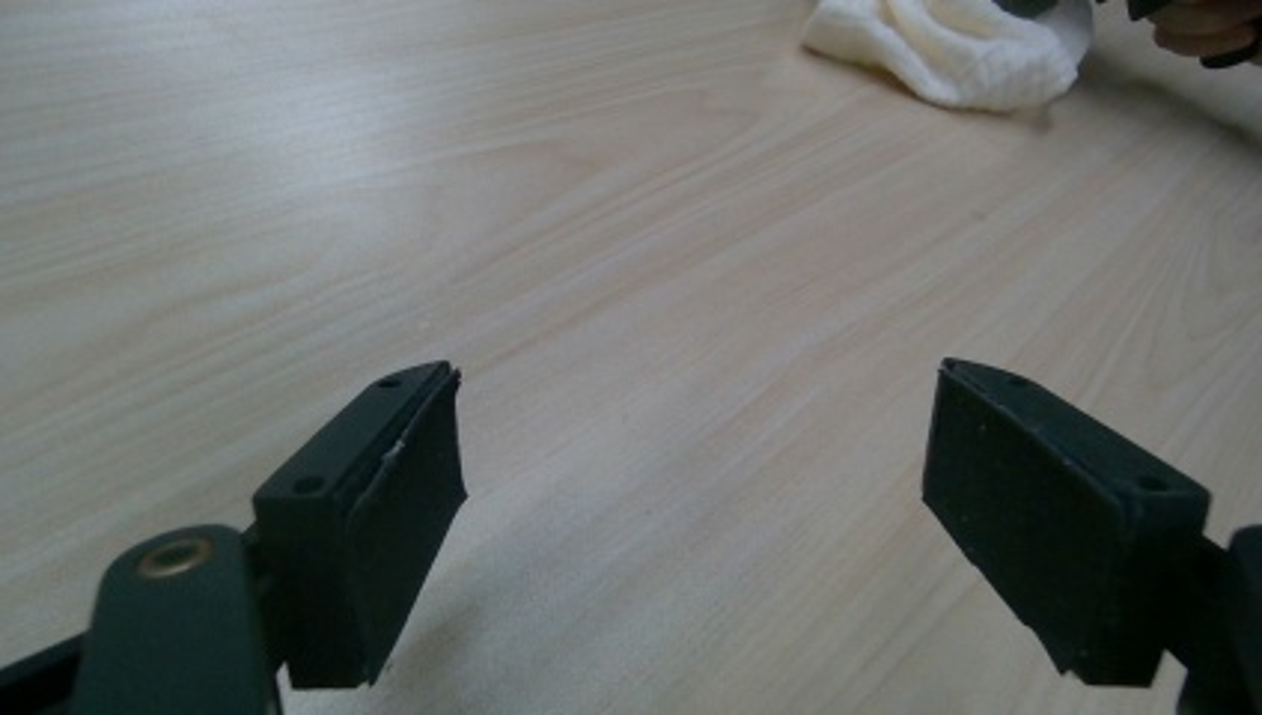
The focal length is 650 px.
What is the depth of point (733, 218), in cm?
21.5
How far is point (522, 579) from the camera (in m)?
0.131
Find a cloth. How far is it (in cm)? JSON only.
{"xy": [986, 61], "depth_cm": 28.9}
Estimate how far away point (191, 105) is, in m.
0.193
